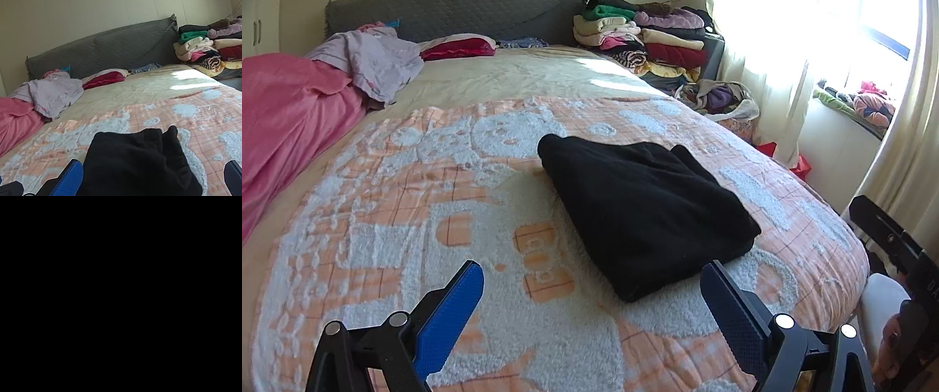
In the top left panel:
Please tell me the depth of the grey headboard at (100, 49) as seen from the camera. about 218.2 centimeters
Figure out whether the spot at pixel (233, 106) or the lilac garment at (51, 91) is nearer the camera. the spot at pixel (233, 106)
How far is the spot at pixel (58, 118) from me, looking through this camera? about 99.8 centimeters
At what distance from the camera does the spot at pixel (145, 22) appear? about 220.2 centimeters
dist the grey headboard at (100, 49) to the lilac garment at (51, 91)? about 115.3 centimeters
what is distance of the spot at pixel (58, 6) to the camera about 224.3 centimeters
